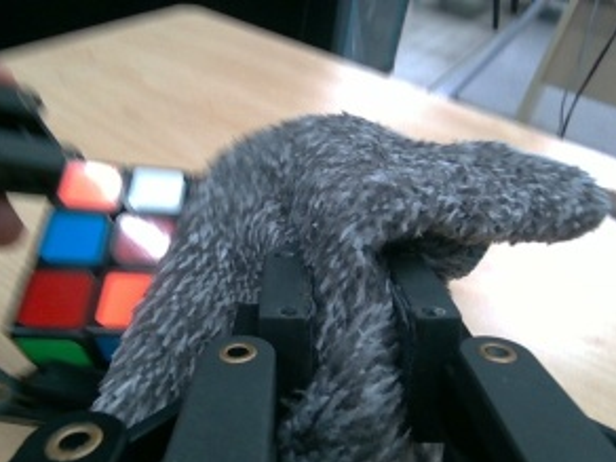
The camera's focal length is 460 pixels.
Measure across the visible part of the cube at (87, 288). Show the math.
Actual span ≈ 5.7 cm
Edges: (63, 359), (130, 168)
Span in the image = √((130 − 63)² + (359 − 168)²) = 202 px
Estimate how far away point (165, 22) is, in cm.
55.7
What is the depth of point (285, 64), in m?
0.50
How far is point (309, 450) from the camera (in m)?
0.08
